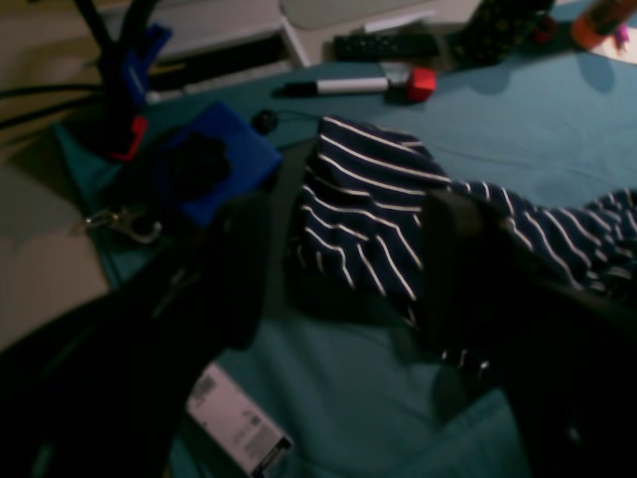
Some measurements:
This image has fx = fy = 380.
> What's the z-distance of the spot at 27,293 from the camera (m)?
~0.385 metres.
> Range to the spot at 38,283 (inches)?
~15.3 inches.
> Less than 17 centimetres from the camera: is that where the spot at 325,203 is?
No.
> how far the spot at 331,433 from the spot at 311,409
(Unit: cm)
~3.2 centimetres.
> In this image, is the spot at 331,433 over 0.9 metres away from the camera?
No.
